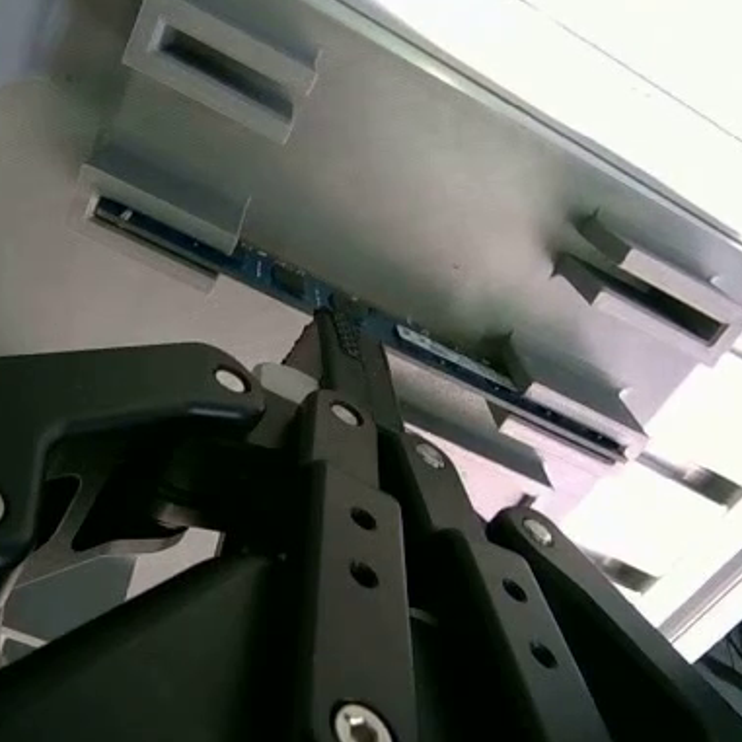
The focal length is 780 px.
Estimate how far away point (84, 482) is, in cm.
10.2
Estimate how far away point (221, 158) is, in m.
0.178
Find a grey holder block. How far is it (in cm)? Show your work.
Pixel: (207, 57)
Edge pixels: (135, 27), (299, 100)
Size in pixels = √((299 - 135)² + (100 - 27)²) = 180 px
Physical size ≈ 3.4 cm
Distance from the camera = focal length · physical size / size in pixels = 780 · 3.4 / 180 = 14.7 cm
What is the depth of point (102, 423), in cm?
9.7
